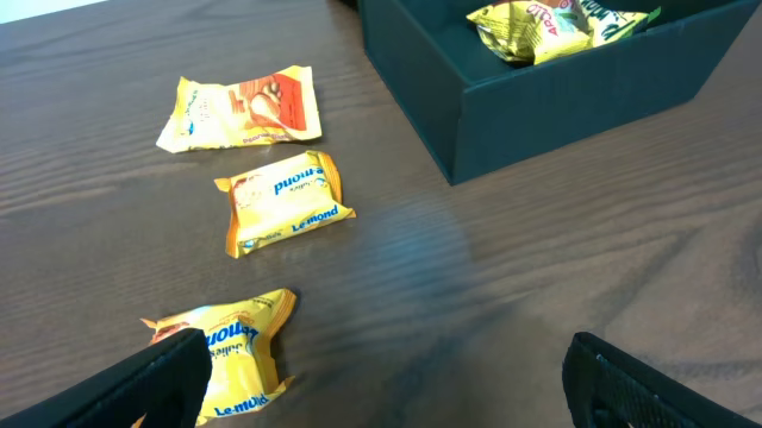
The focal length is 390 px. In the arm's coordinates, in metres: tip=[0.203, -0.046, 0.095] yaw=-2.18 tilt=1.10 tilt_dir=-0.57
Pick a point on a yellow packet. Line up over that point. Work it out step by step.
Yellow packet: at (283, 195)
Where the gripper would land: (398, 423)
Error right in the image: about -0.068 m
Error up in the image: about 0.123 m
Image right, in the arm's axes = (cos(yaw), sin(yaw)) = (cos(-2.18), sin(-2.18)) = (-0.572, -0.820)
Image up, in the arm's axes = (-sin(yaw), cos(yaw)) = (0.820, -0.572)
Move = error right * image right + error up * image up = -0.068 * (-0.572, -0.820) + 0.123 * (0.820, -0.572) = (0.140, -0.015) m
Target = tip + move = (0.203, -0.046) + (0.140, -0.015) = (0.343, -0.061) m
Distance to move = sqrt(0.140^2 + (-0.015)^2) = 0.141 m
Lined up to begin with (within 0.02 m)? 0.141 >= 0.02, so no
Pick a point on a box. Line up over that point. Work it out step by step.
Box: at (495, 112)
Where the gripper would land: (398, 423)
Error right in the image: about 0.060 m
Error up in the image: about 0.149 m
Image right, in the arm's axes = (cos(yaw), sin(yaw)) = (cos(-2.18), sin(-2.18)) = (-0.572, -0.820)
Image up, in the arm's axes = (-sin(yaw), cos(yaw)) = (0.820, -0.572)
Move = error right * image right + error up * image up = 0.060 * (-0.572, -0.820) + 0.149 * (0.820, -0.572) = (0.088, -0.134) m
Target = tip + move = (0.203, -0.046) + (0.088, -0.134) = (0.291, -0.180) m
Distance to move = sqrt(0.088^2 + (-0.134)^2) = 0.160 m
Lined up to begin with (within 0.02 m)? 0.160 >= 0.02, so no
